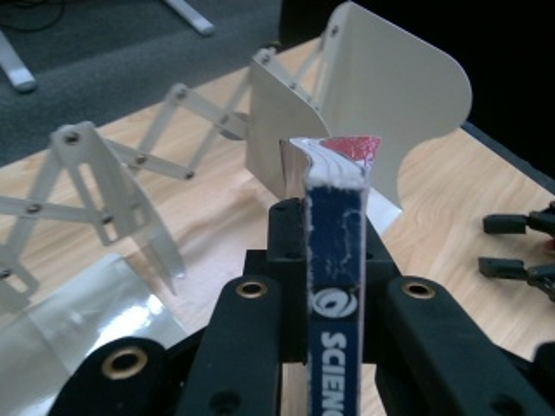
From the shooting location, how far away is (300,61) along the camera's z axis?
0.55 m

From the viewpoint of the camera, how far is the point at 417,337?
61 mm

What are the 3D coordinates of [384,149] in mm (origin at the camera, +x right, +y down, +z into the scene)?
(109, -59, 385)

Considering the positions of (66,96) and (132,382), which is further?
(66,96)

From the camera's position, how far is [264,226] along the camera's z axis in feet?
1.25

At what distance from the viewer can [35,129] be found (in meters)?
1.22

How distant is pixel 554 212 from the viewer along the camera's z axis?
37.5cm

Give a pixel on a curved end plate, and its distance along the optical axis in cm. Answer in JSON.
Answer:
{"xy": [380, 85], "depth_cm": 34.4}

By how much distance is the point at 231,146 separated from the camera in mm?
438

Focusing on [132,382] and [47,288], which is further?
[47,288]

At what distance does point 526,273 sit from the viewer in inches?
13.78

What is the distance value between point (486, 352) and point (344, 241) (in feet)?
0.09

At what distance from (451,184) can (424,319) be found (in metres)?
0.43

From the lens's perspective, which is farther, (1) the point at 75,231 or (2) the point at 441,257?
(2) the point at 441,257

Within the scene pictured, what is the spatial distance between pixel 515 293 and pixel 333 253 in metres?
0.40

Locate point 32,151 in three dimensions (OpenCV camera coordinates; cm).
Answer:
(-76.7, -17.6, 116.6)

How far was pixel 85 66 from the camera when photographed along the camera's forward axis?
142.4 cm

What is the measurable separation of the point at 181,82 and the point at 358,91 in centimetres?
123.1
